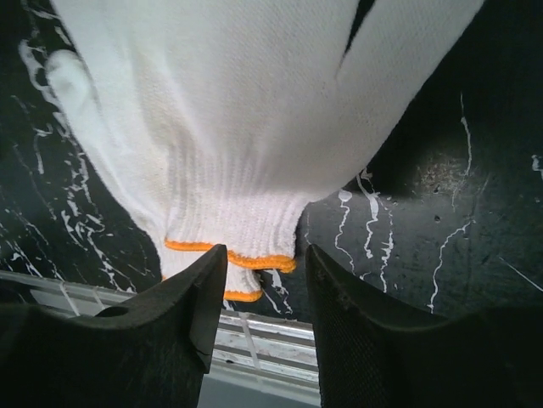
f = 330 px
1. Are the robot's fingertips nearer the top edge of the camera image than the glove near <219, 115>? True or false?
false
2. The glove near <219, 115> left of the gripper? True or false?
true
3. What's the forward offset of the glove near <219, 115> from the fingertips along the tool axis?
roughly 2 inches
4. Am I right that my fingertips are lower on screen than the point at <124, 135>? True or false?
true
